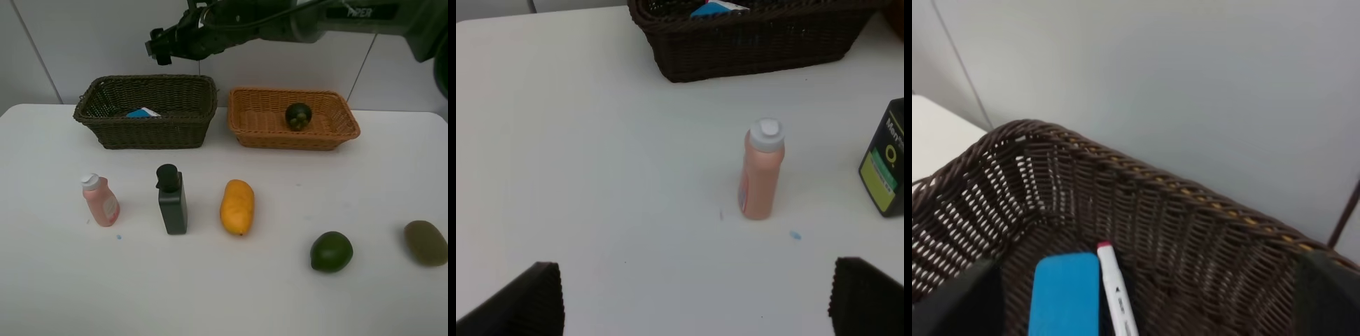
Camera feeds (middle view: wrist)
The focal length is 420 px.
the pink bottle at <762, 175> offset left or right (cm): right 6
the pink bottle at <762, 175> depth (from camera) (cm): 36
